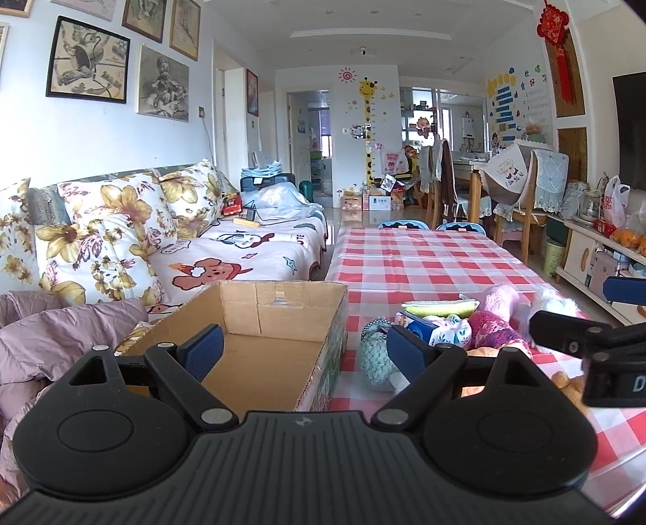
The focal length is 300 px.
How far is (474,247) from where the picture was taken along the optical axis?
2.962ft

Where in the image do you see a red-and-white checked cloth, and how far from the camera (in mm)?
(424, 259), 820 mm

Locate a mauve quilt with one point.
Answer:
[49,335]

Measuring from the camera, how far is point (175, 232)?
1.302 m

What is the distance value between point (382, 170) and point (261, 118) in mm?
1914

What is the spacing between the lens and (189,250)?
4.070 feet

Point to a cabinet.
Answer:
[598,259]

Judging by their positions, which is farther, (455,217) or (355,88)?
(355,88)

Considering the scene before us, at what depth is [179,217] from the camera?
4.761 ft

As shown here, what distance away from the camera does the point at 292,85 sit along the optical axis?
406.6 centimetres

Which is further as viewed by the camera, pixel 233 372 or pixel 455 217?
pixel 455 217

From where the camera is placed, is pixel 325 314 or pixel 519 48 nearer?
pixel 325 314

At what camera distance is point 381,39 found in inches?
113.63

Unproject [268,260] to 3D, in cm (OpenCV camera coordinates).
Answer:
(-15.1, 1.0, 111.3)

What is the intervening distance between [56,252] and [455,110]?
5.274 metres

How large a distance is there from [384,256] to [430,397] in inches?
32.06

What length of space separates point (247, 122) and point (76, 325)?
3050 millimetres

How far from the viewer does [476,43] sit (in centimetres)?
255.6

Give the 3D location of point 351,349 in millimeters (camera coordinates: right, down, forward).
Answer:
(66, 140, 442)

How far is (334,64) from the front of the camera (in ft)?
12.571
